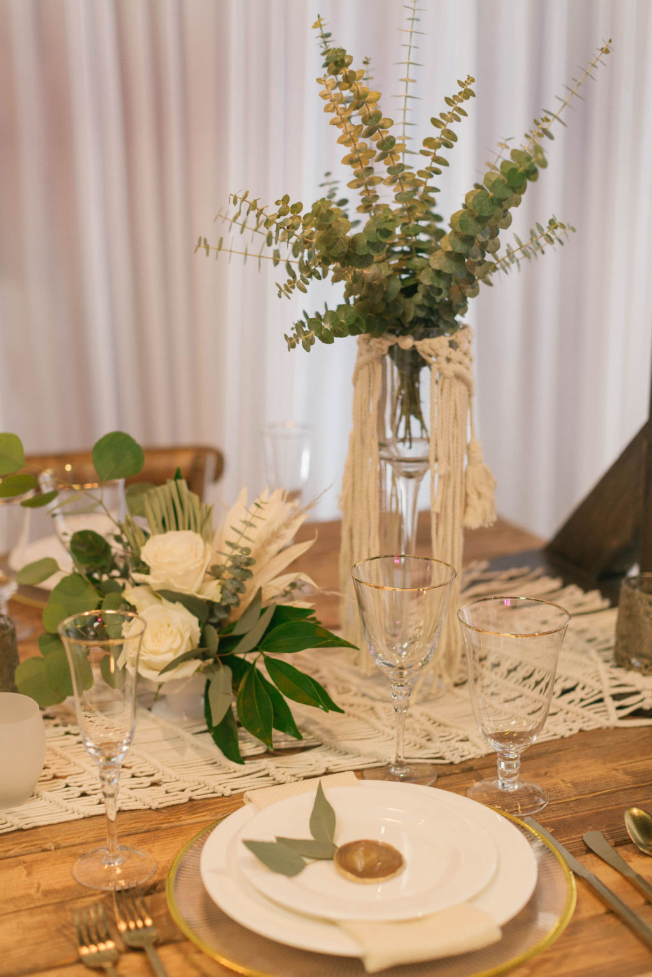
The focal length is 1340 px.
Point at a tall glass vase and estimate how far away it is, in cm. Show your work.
Position in the image: (403, 446)
Edges: (397, 551), (407, 349)
Apparent size = sqrt((407 - 397)^2 + (551 - 349)^2) = 202 px
Physical size: about 21.2 cm
Distance from the camera = focal length * physical size / apparent size = 1340 * 21.2 / 202 = 140.6 cm
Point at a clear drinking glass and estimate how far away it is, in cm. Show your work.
Position in the image: (107, 728)
Edges: (102, 611), (113, 888)
Apparent size = sqrt((113 - 102)^2 + (888 - 611)^2) = 277 px
Physical size: about 22.1 cm
Distance from the camera = focal length * physical size / apparent size = 1340 * 22.1 / 277 = 106.9 cm
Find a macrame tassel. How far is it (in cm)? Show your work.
Position in the image: (478, 488)
Edges: (475, 437), (481, 525)
Apparent size = sqrt((481 - 475)^2 + (525 - 437)^2) = 88 px
Physical size: about 9.1 cm
Distance from the camera = focal length * physical size / apparent size = 1340 * 9.1 / 88 = 138.6 cm
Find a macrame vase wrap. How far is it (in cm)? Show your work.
Position in the image: (445, 475)
Edges: (428, 337), (430, 680)
Apparent size = sqrt((430 - 428)^2 + (680 - 337)^2) = 343 px
Physical size: about 35.9 cm
Distance from the camera = focal length * physical size / apparent size = 1340 * 35.9 / 343 = 140.3 cm
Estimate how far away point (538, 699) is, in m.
1.138
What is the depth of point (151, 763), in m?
1.243
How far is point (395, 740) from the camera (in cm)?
129.0
